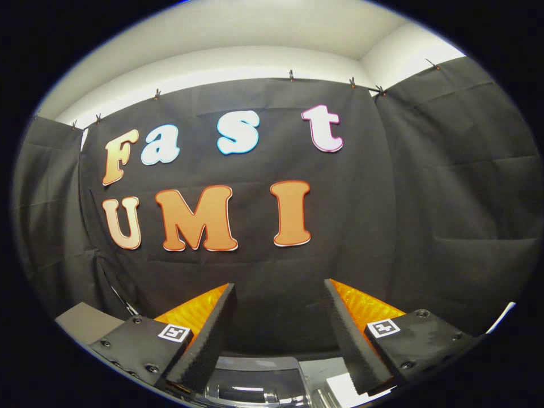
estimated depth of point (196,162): 30.4 inches.
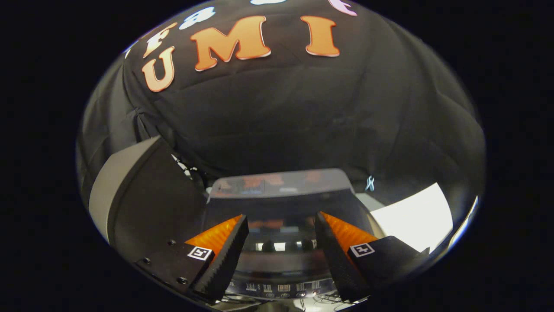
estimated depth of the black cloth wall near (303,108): 26.5 inches.
